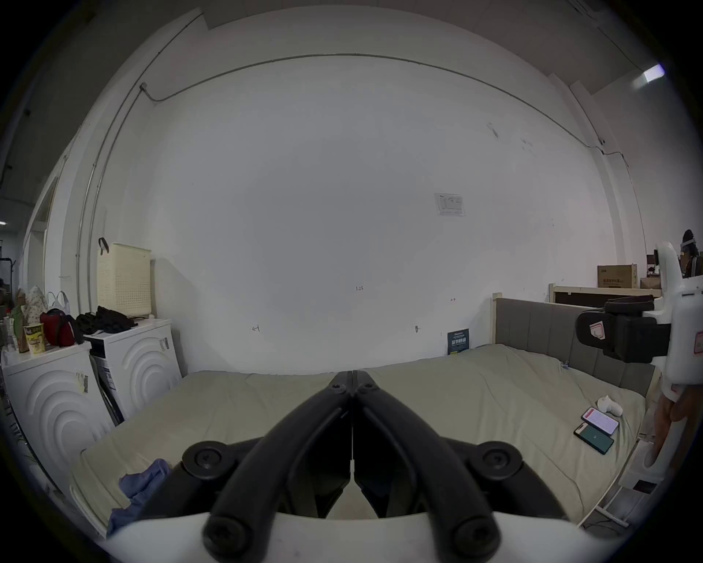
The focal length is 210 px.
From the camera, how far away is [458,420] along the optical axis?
552 millimetres

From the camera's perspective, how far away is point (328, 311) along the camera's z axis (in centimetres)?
119.0

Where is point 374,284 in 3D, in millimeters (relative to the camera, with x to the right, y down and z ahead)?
(134, 15, 1214)

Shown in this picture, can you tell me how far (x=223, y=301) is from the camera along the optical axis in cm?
114.1

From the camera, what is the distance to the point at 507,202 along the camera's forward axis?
129.8 cm

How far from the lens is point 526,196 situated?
1314mm

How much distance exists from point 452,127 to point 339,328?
5.840ft

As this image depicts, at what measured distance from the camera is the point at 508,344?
1.03m

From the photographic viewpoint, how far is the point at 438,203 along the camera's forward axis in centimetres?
125.4

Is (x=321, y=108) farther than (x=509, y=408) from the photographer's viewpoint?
Yes

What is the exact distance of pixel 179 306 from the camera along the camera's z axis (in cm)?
111.0

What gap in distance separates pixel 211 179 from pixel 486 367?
80.73 inches

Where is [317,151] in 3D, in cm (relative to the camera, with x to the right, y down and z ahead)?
(-22.8, -86.2, 118.8)

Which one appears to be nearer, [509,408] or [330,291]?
[509,408]

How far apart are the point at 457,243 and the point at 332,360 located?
1.10 m

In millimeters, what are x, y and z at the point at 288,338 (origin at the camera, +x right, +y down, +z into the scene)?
(-373, 332, 1168)

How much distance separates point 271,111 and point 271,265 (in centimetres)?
120.6

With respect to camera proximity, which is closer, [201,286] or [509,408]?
[509,408]

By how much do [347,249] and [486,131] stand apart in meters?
1.71

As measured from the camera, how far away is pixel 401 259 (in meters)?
1.23

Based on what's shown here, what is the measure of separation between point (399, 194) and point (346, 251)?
20.06 inches
